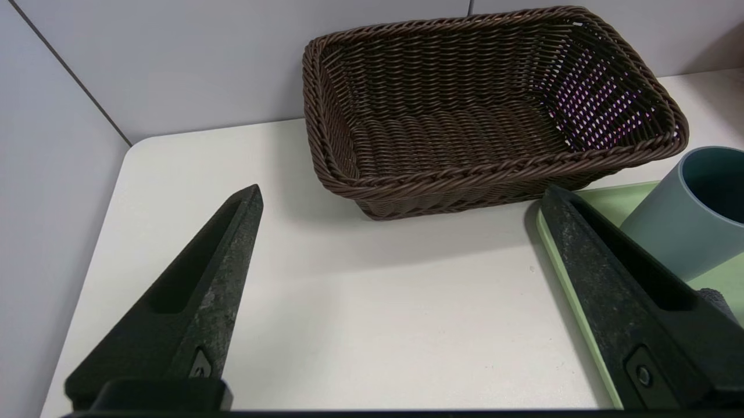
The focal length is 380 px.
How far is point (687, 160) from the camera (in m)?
0.266
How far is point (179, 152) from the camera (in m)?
0.432
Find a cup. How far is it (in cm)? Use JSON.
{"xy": [691, 215], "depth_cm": 24.8}
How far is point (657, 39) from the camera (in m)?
0.425
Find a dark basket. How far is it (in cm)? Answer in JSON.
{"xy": [488, 110], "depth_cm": 43.5}
